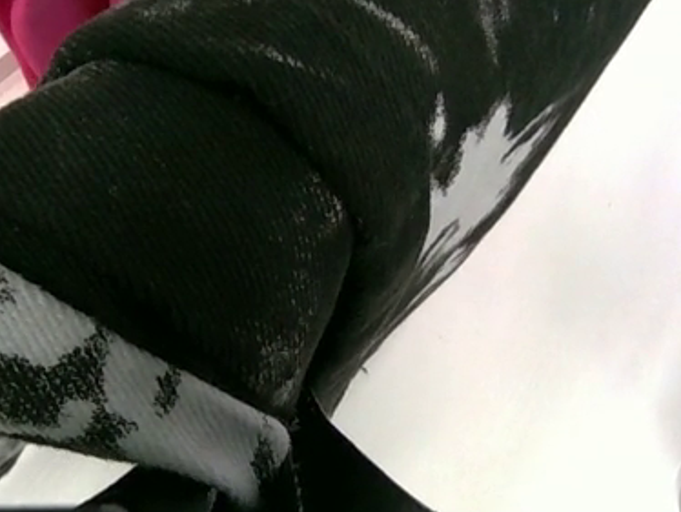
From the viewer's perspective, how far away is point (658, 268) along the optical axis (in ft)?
1.668

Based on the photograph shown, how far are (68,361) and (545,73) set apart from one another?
11.2cm

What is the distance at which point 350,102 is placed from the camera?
0.105 meters

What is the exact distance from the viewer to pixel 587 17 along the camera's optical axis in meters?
0.153

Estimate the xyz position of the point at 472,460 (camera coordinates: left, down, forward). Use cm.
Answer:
(-7.7, 12.1, 42.3)

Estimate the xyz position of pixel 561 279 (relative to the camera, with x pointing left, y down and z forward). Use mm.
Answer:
(-146, 16, 484)

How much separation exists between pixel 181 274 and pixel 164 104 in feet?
0.080

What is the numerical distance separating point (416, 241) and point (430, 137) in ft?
0.061

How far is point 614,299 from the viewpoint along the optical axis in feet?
1.606

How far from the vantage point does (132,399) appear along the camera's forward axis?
0.264 ft

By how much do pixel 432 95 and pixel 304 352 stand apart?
0.048m

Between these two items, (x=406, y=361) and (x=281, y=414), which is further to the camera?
(x=406, y=361)

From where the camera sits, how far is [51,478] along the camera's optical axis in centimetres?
35.5

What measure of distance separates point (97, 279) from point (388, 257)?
5.2 cm

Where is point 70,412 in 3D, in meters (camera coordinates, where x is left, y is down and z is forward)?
(0.030, 0.017, 0.076)

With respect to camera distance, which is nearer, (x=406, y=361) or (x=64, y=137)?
(x=64, y=137)

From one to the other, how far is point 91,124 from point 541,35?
0.093m

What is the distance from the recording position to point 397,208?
114 millimetres

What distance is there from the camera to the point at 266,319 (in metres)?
0.092

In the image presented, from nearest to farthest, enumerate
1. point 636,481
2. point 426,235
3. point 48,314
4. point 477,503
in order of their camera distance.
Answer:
point 48,314, point 426,235, point 477,503, point 636,481

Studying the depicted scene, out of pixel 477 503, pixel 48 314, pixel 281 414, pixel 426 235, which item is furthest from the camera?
pixel 477 503

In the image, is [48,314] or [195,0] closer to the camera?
[48,314]

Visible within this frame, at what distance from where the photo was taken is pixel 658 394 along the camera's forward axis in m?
0.473
